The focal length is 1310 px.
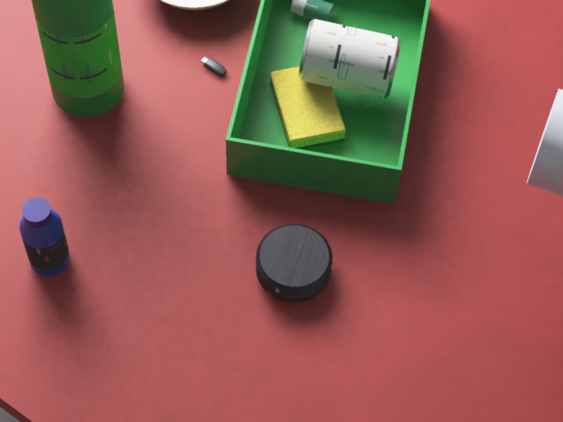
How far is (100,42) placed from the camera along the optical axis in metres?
1.465

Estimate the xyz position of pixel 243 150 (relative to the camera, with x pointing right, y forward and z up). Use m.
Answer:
(-0.044, 1.484, 0.069)

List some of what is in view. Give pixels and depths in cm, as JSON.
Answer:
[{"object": "can", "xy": [293, 263], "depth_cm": 144.0}, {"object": "bottle", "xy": [43, 238], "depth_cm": 139.5}]

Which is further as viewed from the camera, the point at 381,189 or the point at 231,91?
the point at 231,91

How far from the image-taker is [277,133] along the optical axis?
61.58 inches

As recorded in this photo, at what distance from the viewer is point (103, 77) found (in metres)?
1.519

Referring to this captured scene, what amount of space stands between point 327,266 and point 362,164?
121 millimetres

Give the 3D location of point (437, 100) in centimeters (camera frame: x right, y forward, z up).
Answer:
(19.0, 159.7, 13.4)

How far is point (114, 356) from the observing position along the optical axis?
55.82 inches

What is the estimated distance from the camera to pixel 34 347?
142.1 cm

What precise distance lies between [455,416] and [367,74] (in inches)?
16.03

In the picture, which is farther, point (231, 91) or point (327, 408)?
point (231, 91)

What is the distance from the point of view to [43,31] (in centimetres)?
145.0

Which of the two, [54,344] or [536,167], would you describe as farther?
[54,344]

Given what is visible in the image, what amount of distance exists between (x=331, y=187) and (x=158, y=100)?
24.3 cm

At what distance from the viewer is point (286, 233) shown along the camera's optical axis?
145.9cm

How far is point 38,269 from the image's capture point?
1455 millimetres

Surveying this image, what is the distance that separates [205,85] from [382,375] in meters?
0.431
